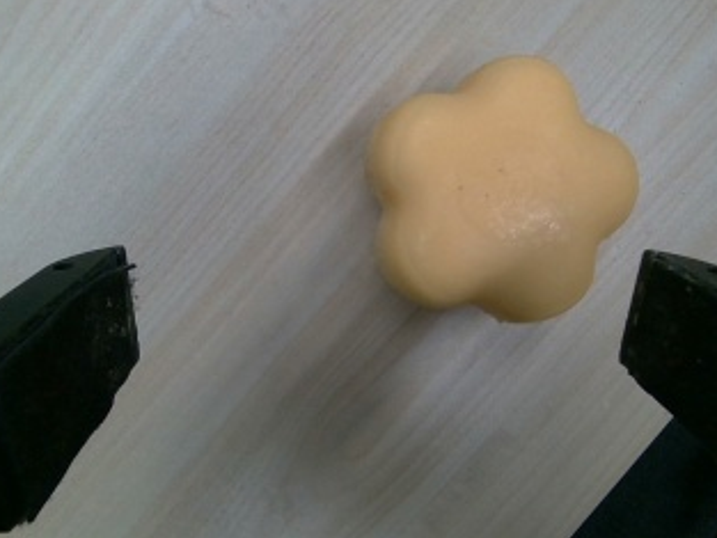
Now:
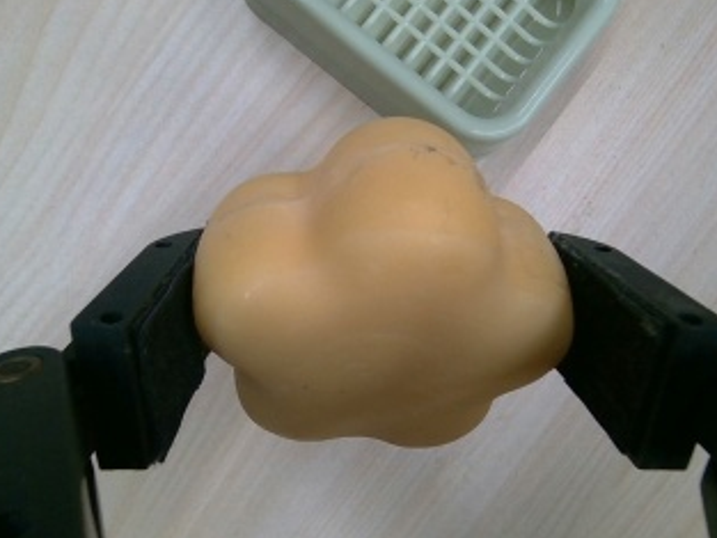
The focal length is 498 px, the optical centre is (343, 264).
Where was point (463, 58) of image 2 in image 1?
out of view
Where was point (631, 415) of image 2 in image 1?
on the gripper
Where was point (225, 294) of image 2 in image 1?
moved
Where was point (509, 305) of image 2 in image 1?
moved
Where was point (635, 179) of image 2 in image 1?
out of view
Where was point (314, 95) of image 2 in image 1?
out of view
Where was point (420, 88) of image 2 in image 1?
out of view
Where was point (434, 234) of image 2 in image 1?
moved
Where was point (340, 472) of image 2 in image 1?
[181, 158]
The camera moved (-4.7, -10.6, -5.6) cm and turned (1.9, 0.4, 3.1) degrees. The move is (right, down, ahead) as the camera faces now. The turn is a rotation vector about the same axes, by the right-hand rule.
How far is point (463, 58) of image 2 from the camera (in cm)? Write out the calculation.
Same point in image 1: out of view, so can't triangulate
Estimated depth ≈ 18.3 cm
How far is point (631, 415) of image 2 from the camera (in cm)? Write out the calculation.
Same point in image 1: it moves with the camera, so can't triangulate
Estimated depth ≈ 7.6 cm
